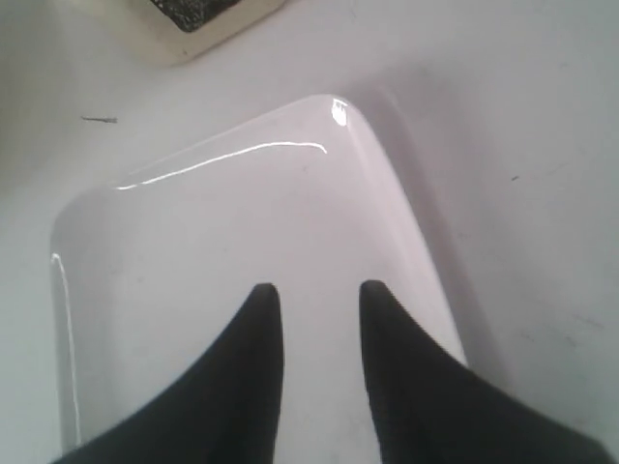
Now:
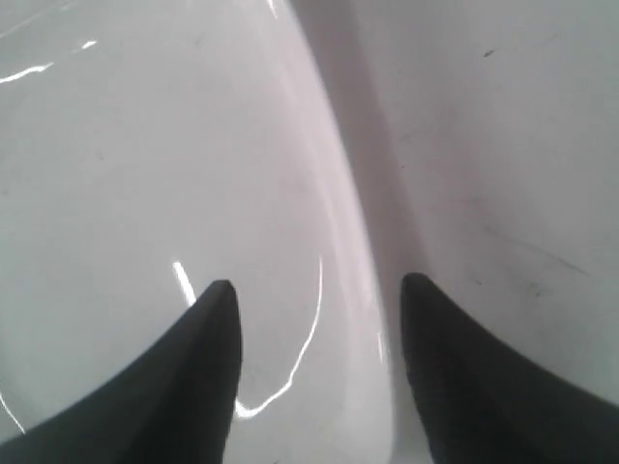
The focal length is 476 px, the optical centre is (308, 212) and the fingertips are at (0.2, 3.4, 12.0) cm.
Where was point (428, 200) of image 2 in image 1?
[485, 280]
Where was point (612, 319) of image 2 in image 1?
out of view
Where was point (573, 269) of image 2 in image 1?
[598, 326]
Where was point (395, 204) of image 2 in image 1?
[459, 283]
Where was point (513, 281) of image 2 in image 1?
[553, 337]
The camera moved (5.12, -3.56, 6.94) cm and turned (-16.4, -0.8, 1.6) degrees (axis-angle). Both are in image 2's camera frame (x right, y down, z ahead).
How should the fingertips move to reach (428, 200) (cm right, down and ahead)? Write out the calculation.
In image 1: (485, 280)
Lens distortion: small
Without the rotation = (485, 280) rotated by (16.4, 0.8, -1.6) degrees = (493, 138)
Parallax in x = 493 - 428 = 65 px
Pixels from centre = 493 - 308 = 185 px
Depth = (focal length · move right - pixels from centre · move ahead) / parallax = (476 · 5.12 - 185 · 6.94) / 65 = (2437.12 - 1283.9) / 65 = 1153.22 / 65 = 17.7 cm
Right of the camera = (x - centre x) · depth / focal length = (428 - 308) · 17.7 / 476 = 4.5 cm
Down from the camera = (y - centre y) · depth / focal length = (200 - 212) · 17.7 / 476 = -0.4 cm
Offset = (right, down, depth) - fingertips = (4.5, -0.4, 17.7) - (0.2, 3.4, 12.0) = (4.3, -3.8, 5.7) cm
Between the fingers? no
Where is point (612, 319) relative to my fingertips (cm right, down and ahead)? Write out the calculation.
In image 1: out of view, so can't triangulate
Estimated depth ≈ 16.0 cm
Right of the camera = (x - centre x) · depth / focal length = (612 - 308) · 16.0 / 476 = 10.2 cm
Down from the camera = (y - centre y) · depth / focal length = (319 - 212) · 16.0 / 476 = 3.6 cm
Offset = (right, down, depth) - fingertips = (10.2, 3.6, 16.0) - (0.2, 3.4, 12.0) = (10.0, 0.2, 4.0) cm
Between the fingers? no
